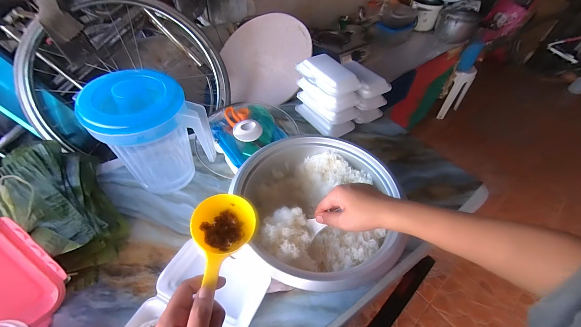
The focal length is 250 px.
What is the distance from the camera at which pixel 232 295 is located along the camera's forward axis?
0.43 meters

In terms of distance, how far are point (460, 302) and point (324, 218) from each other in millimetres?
1352

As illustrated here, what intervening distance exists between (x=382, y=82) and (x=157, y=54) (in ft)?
2.77

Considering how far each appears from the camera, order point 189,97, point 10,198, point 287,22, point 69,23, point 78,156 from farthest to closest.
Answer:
1. point 189,97
2. point 287,22
3. point 69,23
4. point 78,156
5. point 10,198

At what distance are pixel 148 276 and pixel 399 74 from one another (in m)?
1.86

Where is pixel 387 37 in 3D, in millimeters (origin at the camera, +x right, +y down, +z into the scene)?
(624, -813, 1586)

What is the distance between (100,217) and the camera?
0.50m

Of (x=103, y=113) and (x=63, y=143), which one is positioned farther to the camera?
(x=63, y=143)

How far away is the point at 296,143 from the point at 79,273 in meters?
0.47

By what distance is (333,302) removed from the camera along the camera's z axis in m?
0.44

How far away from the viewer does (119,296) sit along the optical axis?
1.419 feet

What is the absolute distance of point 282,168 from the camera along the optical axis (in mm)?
548

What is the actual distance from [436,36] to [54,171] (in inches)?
82.70

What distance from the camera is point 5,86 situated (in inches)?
26.36

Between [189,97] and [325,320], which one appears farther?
[189,97]

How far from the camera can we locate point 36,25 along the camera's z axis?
2.125ft

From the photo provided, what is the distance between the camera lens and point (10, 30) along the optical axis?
662 millimetres

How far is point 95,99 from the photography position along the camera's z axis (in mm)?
414

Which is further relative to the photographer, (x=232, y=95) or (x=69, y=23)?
(x=232, y=95)

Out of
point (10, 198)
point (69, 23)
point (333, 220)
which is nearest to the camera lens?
point (333, 220)

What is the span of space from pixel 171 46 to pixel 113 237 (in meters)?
0.78

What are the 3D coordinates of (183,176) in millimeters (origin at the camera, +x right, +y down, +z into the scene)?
(-253, 30, 584)

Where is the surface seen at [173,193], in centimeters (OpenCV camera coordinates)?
(-27.7, 7.2, 58.3)
